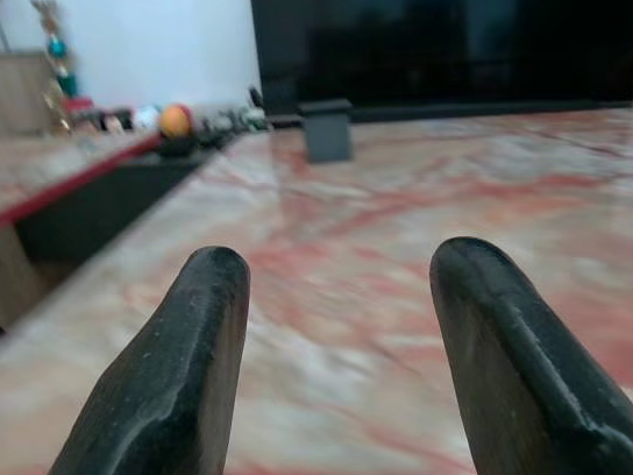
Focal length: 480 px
z offset the spot at pixel column 175, row 203 from the spot at pixel column 283, row 381 = 30 cm
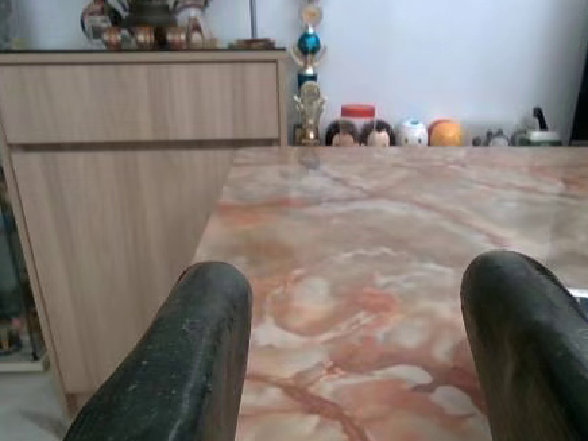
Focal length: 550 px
z offset the spot at pixel column 453, row 205 from the spot at pixel column 496, row 274 = 58 cm
